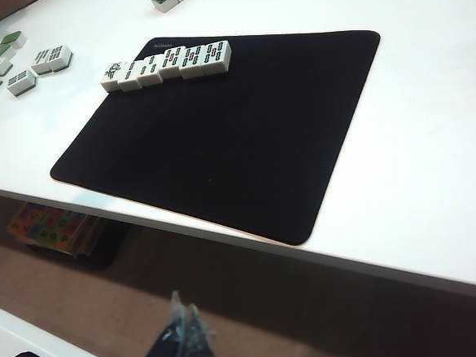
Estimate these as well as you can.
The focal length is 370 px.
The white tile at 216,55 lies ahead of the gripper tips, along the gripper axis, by 42.5 cm.
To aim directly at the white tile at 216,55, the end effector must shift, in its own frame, down.
